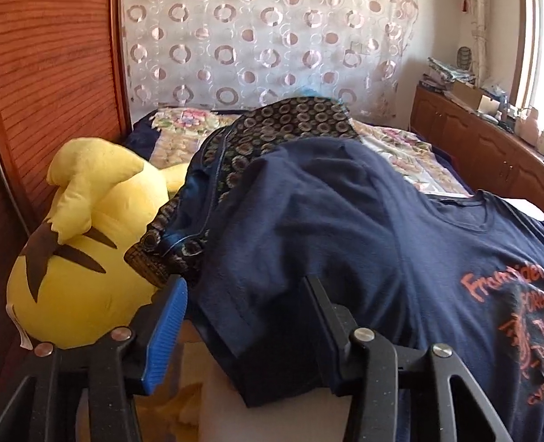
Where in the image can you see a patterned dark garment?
(285,115)

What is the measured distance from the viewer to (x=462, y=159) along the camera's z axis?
1.488 meters

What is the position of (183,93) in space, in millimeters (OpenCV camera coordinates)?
(-624, -919, 1761)

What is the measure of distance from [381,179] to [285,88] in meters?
1.846

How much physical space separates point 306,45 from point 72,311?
1983mm

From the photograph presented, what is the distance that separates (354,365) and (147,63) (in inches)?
82.56

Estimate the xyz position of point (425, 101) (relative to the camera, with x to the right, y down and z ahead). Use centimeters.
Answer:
(124.0, -92.5, 179.0)

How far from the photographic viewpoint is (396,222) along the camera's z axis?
0.187 m

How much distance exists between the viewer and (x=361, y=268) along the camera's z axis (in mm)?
145

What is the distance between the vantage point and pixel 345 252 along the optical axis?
14.7 centimetres

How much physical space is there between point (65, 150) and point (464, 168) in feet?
6.500

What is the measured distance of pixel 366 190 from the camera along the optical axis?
0.642ft

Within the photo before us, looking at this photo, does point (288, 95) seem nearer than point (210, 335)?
No

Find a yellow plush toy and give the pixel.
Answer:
[84,236]

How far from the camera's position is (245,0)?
1.386 metres

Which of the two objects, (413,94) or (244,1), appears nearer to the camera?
(244,1)

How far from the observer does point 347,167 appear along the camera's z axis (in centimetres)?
20.8

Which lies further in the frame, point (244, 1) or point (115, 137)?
point (244, 1)

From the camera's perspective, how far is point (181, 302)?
0.102m
